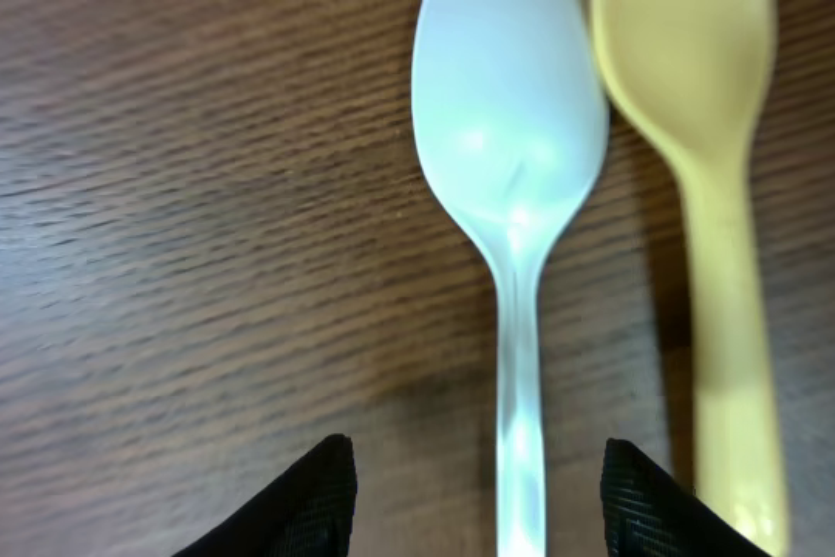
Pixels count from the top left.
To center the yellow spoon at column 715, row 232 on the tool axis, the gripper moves 5cm right and 4cm up.
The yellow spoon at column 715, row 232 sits 6cm from the gripper's fingertips.
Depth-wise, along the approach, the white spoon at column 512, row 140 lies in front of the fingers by 2cm.
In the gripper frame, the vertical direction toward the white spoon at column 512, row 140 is up.
